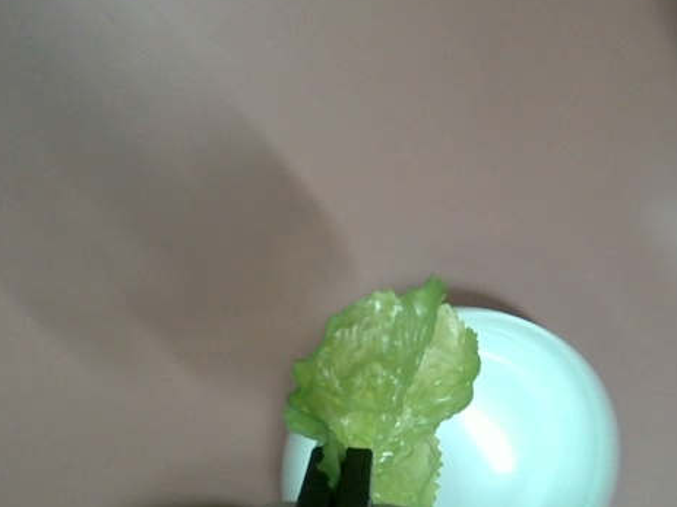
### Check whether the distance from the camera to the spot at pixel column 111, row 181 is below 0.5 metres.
Yes

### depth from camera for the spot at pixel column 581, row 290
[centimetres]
Approx. 34.8 centimetres

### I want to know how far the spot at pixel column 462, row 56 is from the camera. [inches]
Approx. 12.8 inches

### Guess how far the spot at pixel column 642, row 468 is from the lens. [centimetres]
Approx. 36.5 centimetres

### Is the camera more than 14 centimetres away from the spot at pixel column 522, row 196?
Yes

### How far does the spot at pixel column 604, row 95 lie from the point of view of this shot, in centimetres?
Approx. 33.8 centimetres

